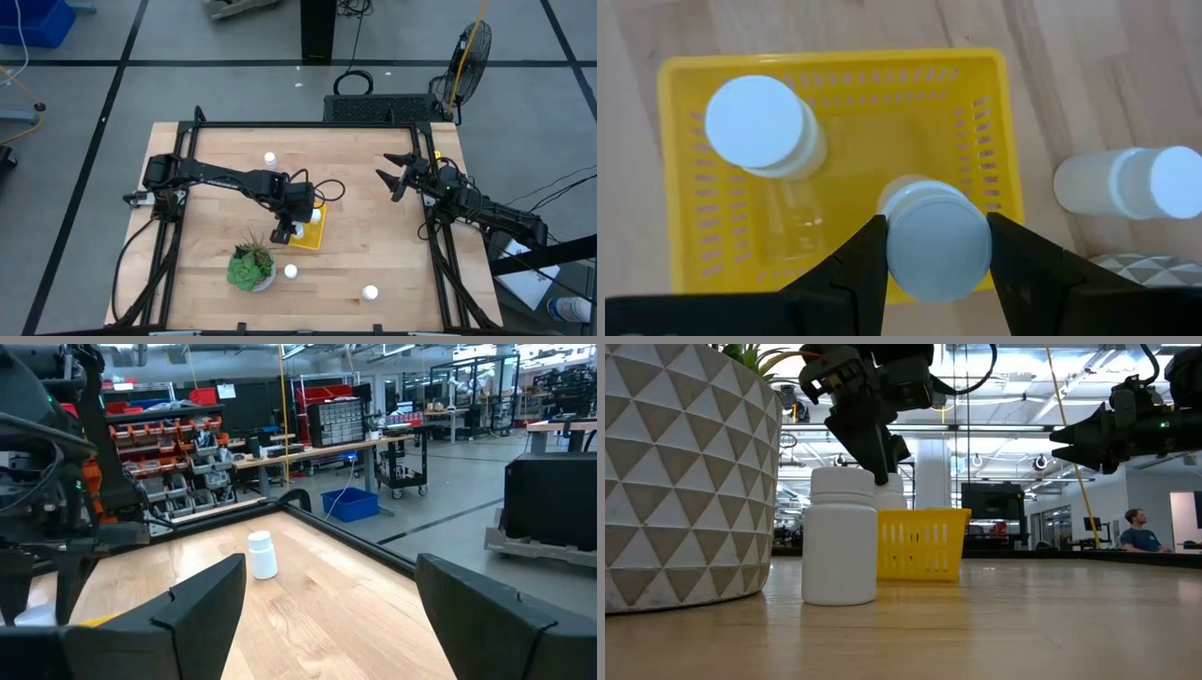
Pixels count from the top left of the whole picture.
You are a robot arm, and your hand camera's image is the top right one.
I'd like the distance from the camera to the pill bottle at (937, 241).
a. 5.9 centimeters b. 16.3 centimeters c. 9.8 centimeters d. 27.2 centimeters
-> c
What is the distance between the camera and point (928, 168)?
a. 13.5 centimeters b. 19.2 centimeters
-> b
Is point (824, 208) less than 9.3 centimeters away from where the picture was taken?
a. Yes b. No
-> b
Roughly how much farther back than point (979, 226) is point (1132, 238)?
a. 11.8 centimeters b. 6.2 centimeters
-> a
